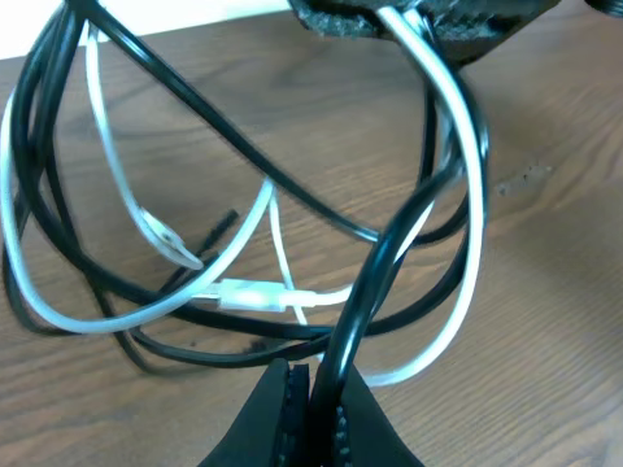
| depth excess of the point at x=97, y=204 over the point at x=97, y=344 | 0.048 m |
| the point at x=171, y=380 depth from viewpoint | 0.293 m |
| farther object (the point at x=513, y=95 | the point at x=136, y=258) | The point at x=513, y=95 |
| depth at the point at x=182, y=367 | 0.298 m |
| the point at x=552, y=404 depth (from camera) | 0.336 m |
